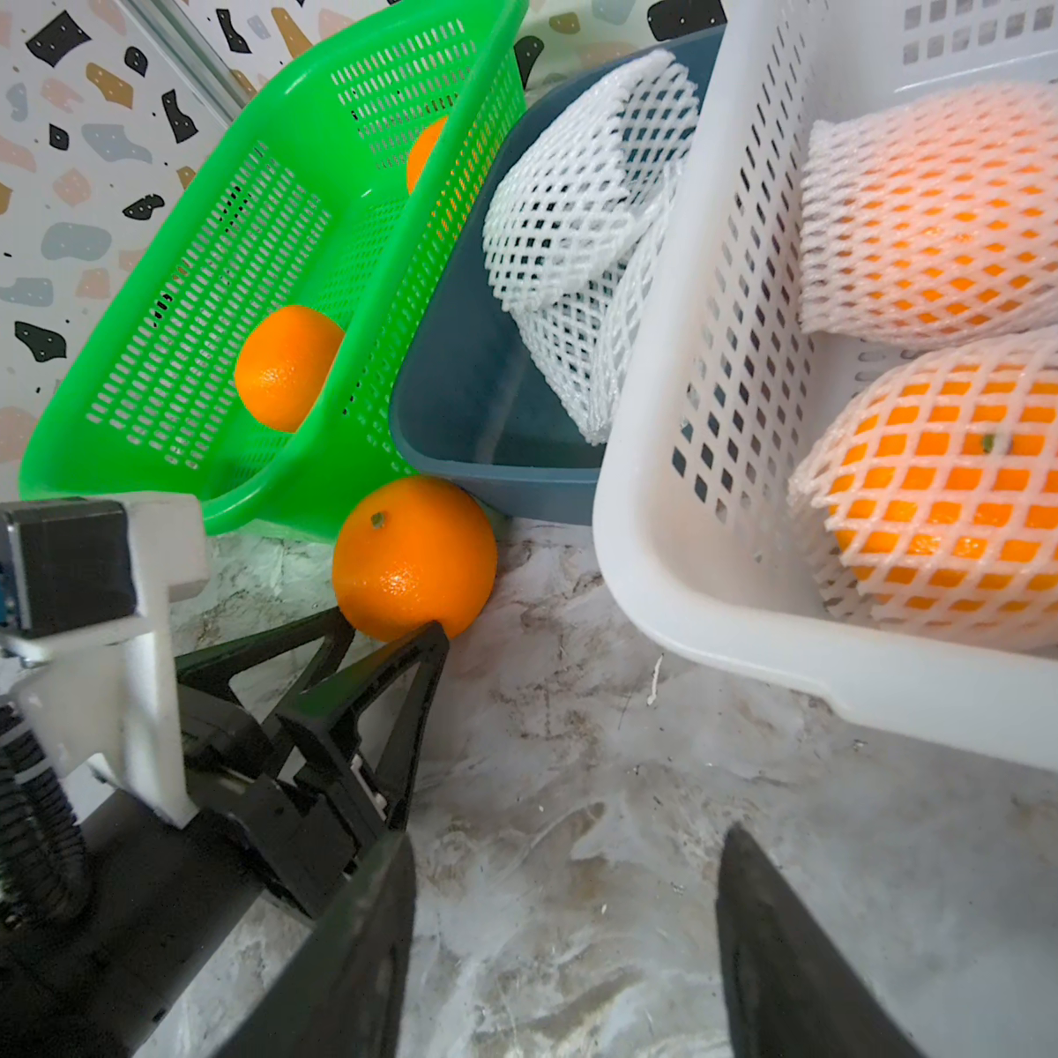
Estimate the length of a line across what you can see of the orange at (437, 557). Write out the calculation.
Physical size ≈ 7.0 cm
Endpoints: (334, 562), (497, 555)
Size in the image = √((497 − 334)² + (562 − 555)²) = 163 px
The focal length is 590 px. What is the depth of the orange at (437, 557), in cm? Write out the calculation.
Depth = focal length × physical size / size in the image = 590 × 7.0 / 163 = 25.3 cm
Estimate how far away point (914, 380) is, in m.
0.169
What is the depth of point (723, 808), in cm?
20.7
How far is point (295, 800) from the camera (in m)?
0.186
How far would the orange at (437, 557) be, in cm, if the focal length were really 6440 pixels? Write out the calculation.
Depth = focal length × physical size / size in the image = 6440 × 7.0 / 163 = 276.6 cm
